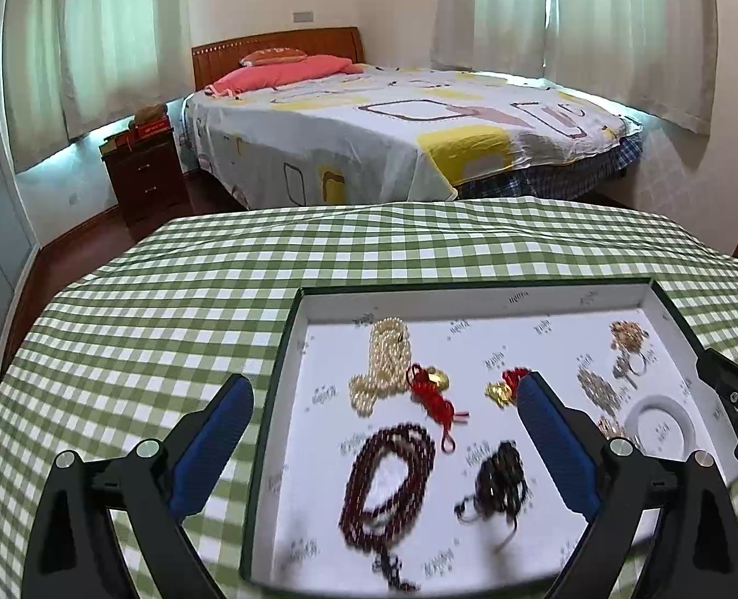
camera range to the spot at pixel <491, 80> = 134.1 centimeters.
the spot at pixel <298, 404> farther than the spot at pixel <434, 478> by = 4.5 centimeters.
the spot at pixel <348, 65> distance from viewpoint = 180.3 centimeters.
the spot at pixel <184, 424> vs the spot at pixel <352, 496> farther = The spot at pixel <352, 496>.
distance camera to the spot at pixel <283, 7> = 174.3 centimeters.
